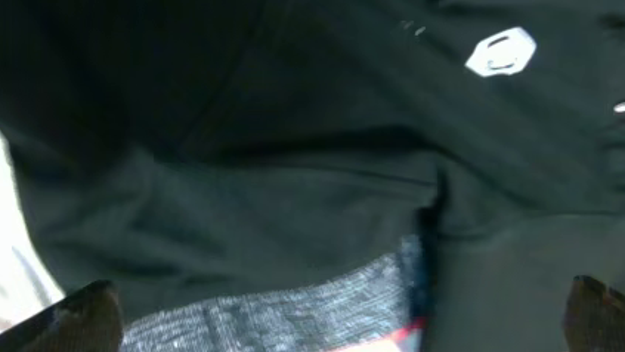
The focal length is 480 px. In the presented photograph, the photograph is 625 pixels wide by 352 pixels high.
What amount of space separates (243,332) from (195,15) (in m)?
0.12

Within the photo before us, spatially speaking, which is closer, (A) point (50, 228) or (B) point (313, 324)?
(A) point (50, 228)

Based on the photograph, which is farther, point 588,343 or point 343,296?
point 343,296

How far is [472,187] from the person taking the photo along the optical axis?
19.6cm

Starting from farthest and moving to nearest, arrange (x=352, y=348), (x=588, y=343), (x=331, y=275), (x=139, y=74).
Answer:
(x=352, y=348), (x=331, y=275), (x=139, y=74), (x=588, y=343)

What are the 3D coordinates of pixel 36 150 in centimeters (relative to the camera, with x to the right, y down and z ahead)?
(-8.8, -0.8, 15.7)

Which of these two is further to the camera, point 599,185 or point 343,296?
point 599,185

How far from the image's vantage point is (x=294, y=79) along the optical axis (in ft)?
0.57

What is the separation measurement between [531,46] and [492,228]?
0.08m

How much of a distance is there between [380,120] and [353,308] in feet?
0.25

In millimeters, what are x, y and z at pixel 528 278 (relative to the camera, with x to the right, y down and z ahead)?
(96, 46, 211)

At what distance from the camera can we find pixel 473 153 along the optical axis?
195 mm

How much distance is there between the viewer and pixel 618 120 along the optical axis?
0.21m

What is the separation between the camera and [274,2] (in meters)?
0.17

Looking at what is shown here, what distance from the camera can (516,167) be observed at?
20.3 cm

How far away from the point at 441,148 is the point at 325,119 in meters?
0.05

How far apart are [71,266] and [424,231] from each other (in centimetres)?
13.4

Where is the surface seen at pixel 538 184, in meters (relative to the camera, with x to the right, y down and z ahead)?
(0.100, 0.004, 0.208)

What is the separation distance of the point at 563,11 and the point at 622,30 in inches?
1.35

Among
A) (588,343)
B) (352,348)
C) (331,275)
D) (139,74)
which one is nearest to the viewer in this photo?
(588,343)

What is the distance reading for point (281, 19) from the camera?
16.9 cm

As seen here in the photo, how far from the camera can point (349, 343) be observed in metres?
0.20

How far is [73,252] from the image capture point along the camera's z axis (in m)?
0.18
